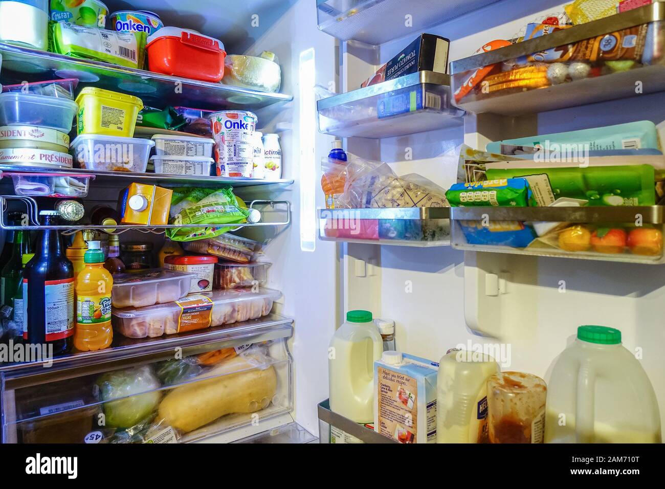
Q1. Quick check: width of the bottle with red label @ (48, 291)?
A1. 76 mm.

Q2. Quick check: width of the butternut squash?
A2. 85 mm.

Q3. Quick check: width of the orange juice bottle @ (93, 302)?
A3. 53 mm.

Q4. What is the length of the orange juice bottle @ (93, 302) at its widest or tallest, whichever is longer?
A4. 173 mm.

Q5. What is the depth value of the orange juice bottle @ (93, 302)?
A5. 865 mm.

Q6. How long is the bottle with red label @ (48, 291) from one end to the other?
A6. 223 mm.

